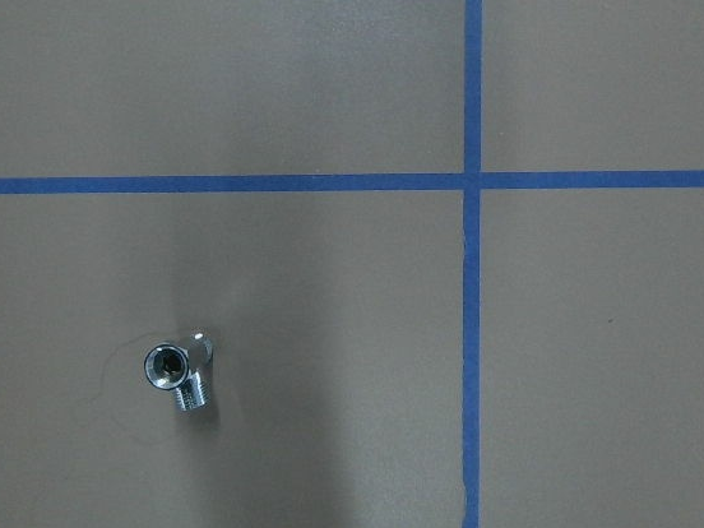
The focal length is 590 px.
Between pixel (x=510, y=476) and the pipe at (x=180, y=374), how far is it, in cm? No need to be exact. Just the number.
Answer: 21
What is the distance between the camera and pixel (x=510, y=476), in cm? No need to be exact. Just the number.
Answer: 36
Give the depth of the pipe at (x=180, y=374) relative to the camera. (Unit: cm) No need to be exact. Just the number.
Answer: 31
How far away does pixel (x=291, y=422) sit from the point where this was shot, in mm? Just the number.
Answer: 364
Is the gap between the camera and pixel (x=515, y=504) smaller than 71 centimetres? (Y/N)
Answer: Y
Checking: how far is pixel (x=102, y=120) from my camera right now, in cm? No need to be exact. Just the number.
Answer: 36
